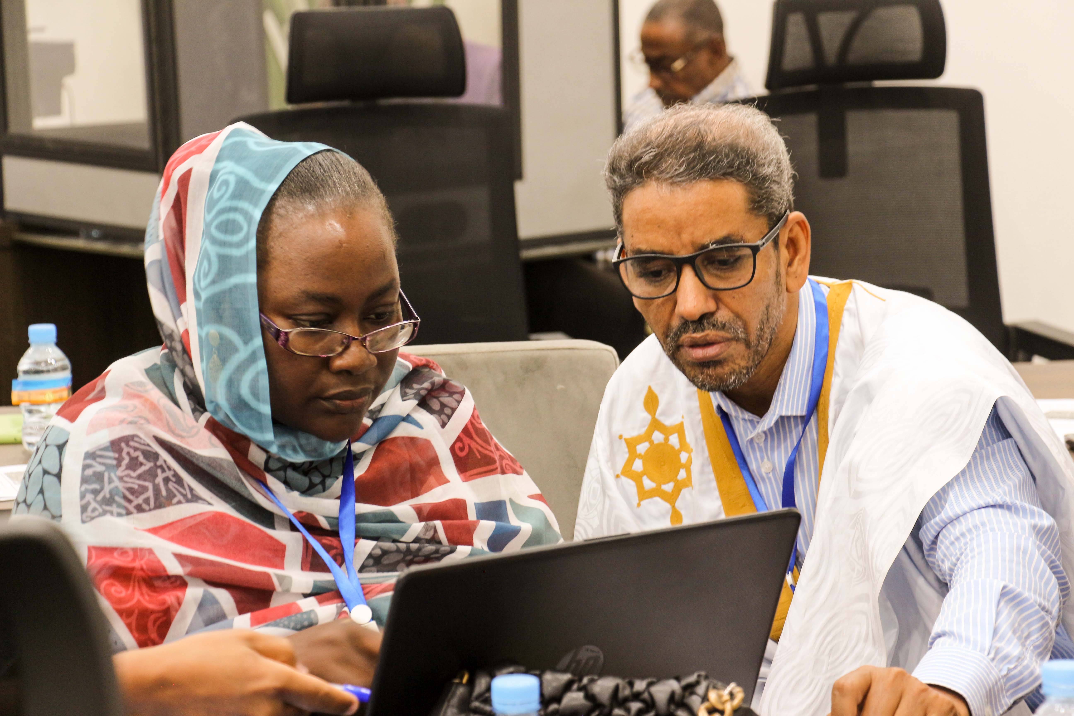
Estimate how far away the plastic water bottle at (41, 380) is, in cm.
327.6
